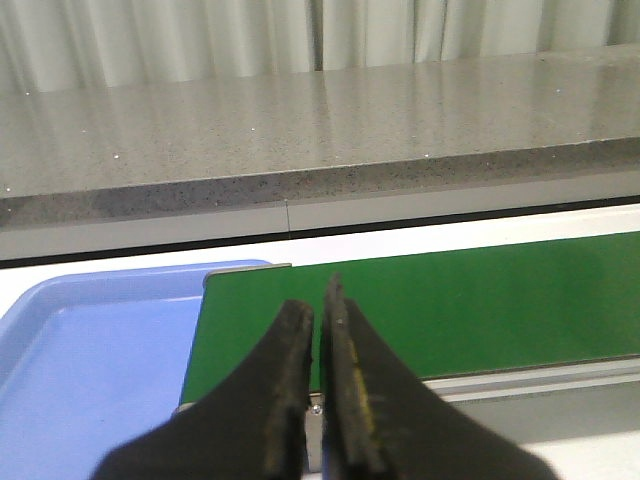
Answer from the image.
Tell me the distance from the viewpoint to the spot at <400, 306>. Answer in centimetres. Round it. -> 38 cm from the camera.
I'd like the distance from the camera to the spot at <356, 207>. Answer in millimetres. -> The depth is 619 mm.
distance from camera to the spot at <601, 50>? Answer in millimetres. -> Maybe 1107 mm.
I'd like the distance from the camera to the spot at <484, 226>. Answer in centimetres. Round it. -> Somewhere near 62 cm.
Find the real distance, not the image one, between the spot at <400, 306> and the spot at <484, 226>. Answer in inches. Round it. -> Around 11 in, point to point.
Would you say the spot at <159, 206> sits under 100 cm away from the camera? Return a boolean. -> True
